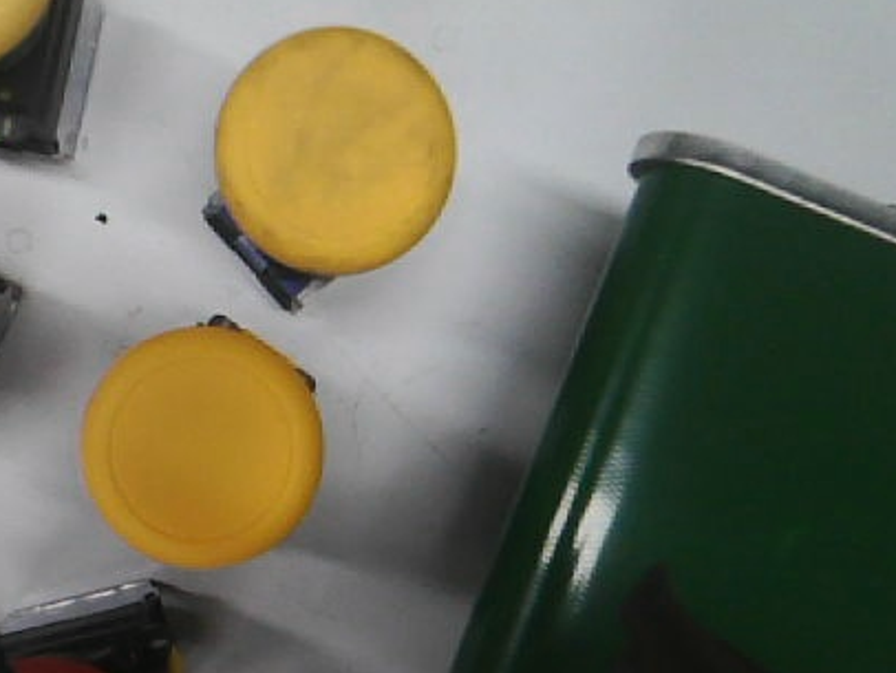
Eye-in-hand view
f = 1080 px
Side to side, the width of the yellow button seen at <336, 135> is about thirty-seven millimetres.
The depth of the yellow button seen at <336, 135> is one hundred sixty-nine millimetres.
